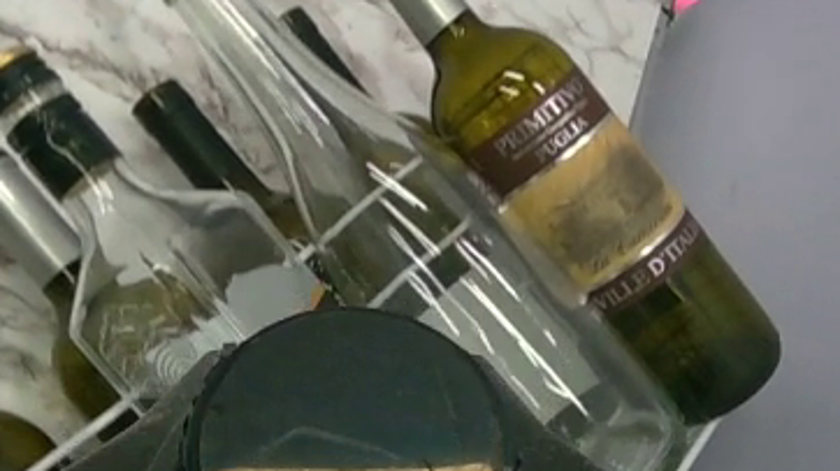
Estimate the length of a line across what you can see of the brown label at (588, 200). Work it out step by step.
True size ≈ 5.8 cm
Endpoints: (557, 162), (637, 262)
Apparent size = √((637 - 557)² + (262 - 162)²) = 128 px
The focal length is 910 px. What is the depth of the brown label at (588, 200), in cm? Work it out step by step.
Depth = focal length · true size / apparent size = 910 · 5.8 / 128 = 41.2 cm
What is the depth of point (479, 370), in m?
0.11
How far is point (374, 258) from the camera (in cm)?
39.1
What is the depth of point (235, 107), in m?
0.54
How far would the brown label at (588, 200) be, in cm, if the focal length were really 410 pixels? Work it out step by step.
Depth = focal length · true size / apparent size = 410 · 5.8 / 128 = 18.6 cm
